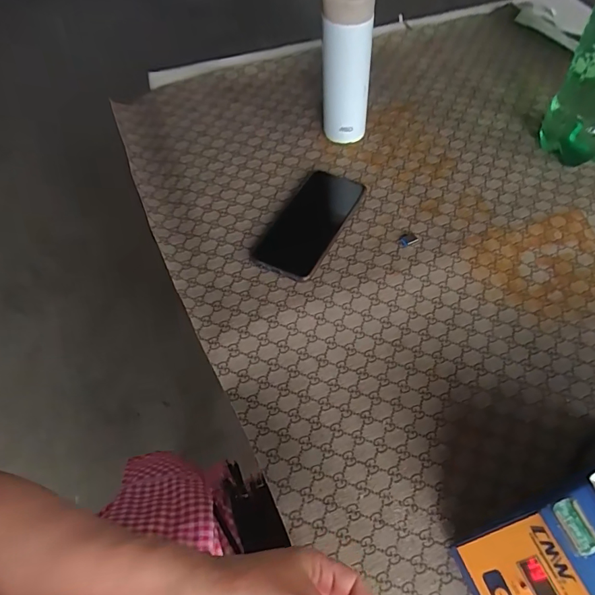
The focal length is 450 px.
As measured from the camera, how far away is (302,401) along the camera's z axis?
44.7 cm

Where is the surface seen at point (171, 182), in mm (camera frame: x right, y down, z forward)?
(-171, -157, 638)

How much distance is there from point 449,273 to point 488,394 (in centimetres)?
14.5

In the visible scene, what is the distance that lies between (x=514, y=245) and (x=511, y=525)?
0.324 metres

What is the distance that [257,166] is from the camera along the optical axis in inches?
25.51

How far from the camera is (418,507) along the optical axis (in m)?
0.387

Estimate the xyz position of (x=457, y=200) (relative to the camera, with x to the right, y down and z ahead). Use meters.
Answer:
(0.206, -0.124, 0.569)

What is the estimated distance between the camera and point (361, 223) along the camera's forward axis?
0.558 m

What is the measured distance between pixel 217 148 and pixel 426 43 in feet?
1.343

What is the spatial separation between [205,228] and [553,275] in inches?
16.54

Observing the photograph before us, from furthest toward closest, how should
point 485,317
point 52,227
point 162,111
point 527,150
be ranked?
1. point 52,227
2. point 162,111
3. point 527,150
4. point 485,317

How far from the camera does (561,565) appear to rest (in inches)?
11.28

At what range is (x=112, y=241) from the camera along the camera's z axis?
1.336 metres

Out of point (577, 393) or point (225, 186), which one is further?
point (225, 186)

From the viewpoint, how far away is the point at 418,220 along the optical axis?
555 mm

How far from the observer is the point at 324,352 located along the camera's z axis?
47.2 cm

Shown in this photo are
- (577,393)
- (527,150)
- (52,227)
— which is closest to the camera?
(577,393)

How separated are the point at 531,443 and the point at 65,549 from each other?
1.261ft

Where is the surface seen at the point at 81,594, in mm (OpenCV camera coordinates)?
(-126, 175, 266)

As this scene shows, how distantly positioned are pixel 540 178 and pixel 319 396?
16.09 inches

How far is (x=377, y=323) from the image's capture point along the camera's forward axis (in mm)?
485

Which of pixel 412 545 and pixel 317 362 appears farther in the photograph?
pixel 317 362

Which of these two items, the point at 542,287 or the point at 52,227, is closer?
the point at 542,287
